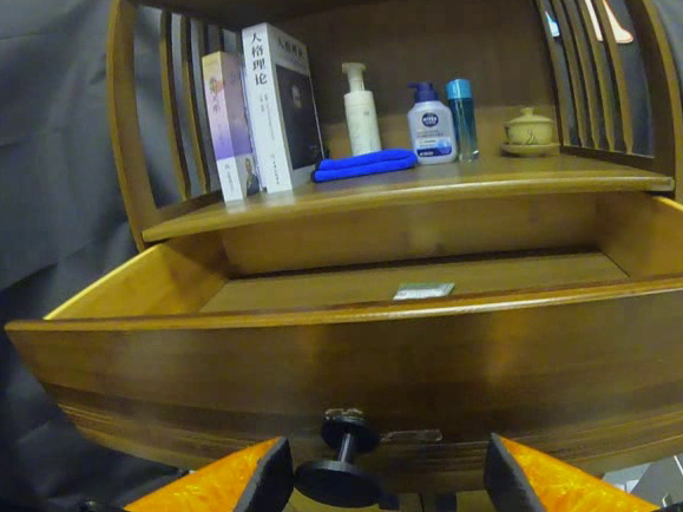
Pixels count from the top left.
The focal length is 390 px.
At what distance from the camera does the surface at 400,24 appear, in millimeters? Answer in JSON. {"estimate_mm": 557}
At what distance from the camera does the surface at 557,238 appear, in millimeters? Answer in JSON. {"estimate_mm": 421}
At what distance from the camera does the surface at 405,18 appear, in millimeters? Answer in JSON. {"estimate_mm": 550}
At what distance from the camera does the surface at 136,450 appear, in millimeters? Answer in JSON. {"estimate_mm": 213}
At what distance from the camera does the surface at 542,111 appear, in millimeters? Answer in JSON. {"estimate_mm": 545}
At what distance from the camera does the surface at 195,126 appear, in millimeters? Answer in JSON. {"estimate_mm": 494}
